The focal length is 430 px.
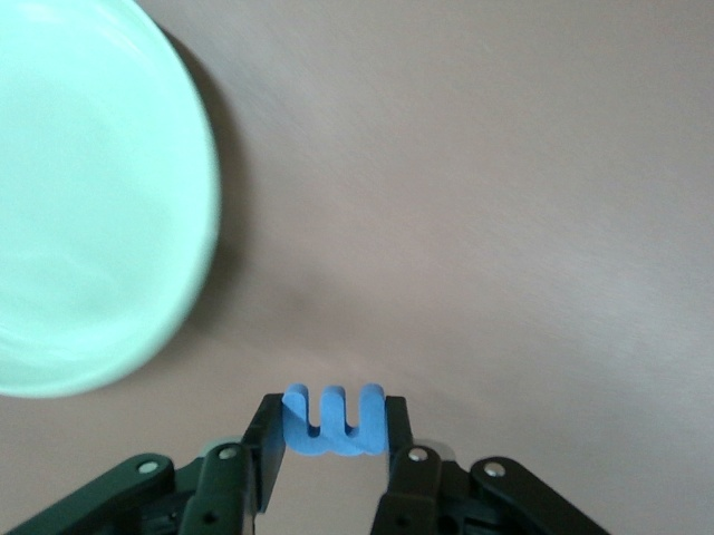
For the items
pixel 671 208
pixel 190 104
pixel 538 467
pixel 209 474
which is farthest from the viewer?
pixel 538 467

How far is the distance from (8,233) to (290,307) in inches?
5.79

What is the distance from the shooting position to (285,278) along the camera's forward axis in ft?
0.699

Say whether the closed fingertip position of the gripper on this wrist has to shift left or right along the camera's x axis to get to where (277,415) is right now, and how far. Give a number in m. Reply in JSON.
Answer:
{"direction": "left", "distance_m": 0.018}

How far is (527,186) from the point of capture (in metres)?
0.199

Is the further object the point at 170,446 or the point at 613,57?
the point at 170,446

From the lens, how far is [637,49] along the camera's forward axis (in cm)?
18.8

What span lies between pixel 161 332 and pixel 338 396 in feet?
0.307

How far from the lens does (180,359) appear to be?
0.733 feet

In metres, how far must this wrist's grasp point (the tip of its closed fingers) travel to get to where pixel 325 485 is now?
0.083

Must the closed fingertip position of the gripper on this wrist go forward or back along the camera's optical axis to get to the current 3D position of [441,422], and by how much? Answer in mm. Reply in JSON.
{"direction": "forward", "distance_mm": 55}

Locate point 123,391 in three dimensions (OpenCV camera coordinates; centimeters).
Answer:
(-12.6, 6.4, 22.9)

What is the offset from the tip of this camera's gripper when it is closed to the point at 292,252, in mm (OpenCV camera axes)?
(-23, -72, 47)

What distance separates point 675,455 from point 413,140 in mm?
202

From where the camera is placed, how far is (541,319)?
8.20 inches

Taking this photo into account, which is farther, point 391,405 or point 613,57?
point 613,57

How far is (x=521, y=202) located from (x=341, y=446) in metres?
0.134

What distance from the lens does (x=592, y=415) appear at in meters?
0.214

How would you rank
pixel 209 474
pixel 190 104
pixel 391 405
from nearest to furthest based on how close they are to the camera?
pixel 209 474 < pixel 391 405 < pixel 190 104

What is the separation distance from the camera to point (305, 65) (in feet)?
0.648

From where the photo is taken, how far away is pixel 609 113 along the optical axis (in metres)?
0.192

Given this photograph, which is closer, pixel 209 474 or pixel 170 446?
pixel 209 474

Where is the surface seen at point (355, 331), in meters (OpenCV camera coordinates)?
(-0.003, 0.029, 0.215)

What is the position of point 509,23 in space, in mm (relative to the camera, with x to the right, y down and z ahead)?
(66, -110, 190)

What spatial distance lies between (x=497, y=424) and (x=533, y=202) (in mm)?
111

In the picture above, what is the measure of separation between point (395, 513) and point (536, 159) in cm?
16.6

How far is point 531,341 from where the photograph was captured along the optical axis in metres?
0.210
